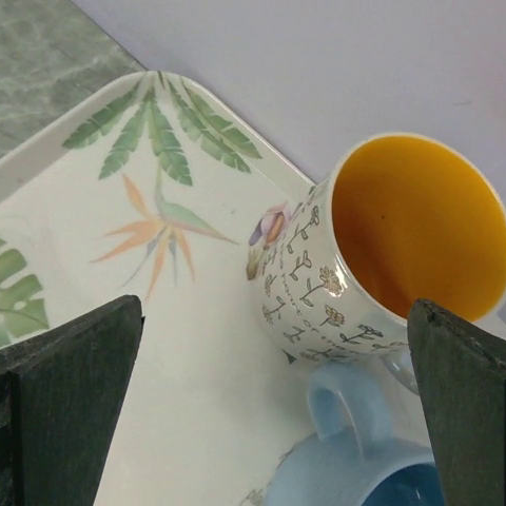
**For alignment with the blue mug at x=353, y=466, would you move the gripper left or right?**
right

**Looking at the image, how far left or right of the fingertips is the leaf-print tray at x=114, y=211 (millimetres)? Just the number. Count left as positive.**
+99

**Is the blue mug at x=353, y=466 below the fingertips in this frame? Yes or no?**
Yes

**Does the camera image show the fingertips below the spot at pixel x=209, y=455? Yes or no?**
No

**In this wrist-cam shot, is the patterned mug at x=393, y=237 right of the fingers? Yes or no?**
Yes

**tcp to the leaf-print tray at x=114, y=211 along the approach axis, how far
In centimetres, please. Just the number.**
10.9

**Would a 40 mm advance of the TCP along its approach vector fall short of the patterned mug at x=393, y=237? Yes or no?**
Yes

